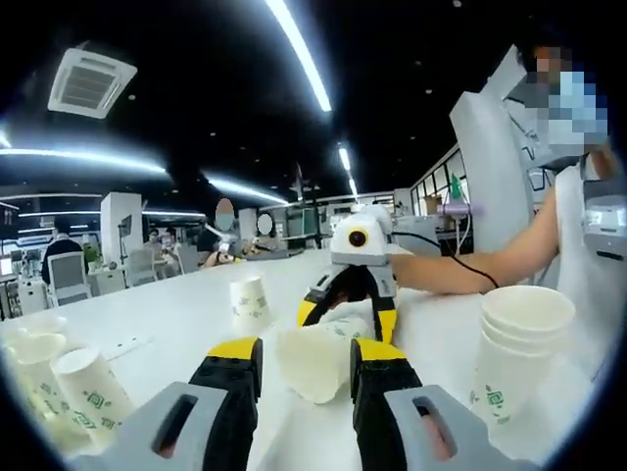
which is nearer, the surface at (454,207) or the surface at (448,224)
the surface at (454,207)
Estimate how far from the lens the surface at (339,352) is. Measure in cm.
13.1 cm
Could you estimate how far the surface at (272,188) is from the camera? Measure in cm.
514.8 cm
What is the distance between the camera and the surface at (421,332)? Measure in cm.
23.0 cm
